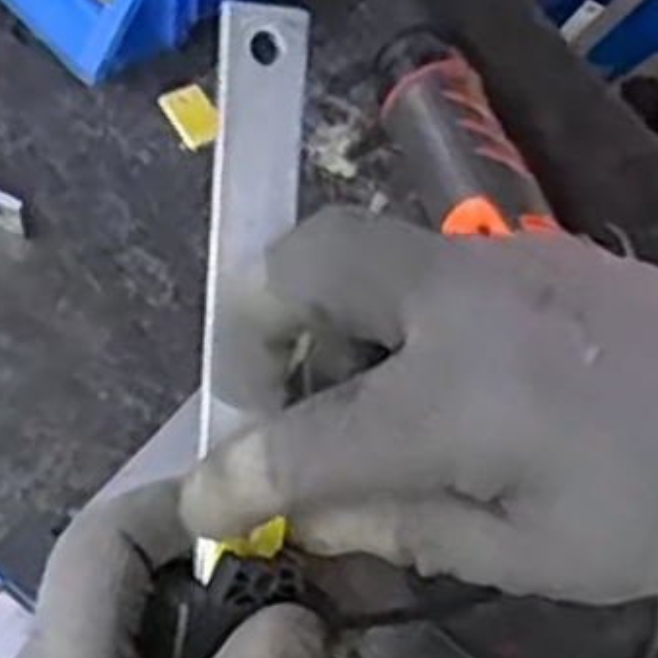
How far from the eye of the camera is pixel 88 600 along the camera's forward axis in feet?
0.958

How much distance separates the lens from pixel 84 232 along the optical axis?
21.16 inches

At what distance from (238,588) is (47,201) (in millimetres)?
278

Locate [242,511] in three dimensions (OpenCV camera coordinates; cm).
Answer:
(-1.9, 4.0, 29.6)

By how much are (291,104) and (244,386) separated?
0.228 ft

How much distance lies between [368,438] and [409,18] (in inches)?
13.28

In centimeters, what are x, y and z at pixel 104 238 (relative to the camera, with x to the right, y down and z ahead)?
(-9.0, -3.6, 53.7)

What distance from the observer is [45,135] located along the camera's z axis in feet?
1.844

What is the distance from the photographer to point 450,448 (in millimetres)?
281

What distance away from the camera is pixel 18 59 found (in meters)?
0.580

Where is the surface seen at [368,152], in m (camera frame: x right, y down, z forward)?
(0.016, -0.073, 0.576)

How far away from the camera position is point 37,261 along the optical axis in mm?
525

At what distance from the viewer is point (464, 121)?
53.8 centimetres

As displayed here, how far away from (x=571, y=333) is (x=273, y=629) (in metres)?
0.090

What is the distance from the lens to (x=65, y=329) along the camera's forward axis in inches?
20.01

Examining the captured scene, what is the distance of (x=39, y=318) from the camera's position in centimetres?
51.0
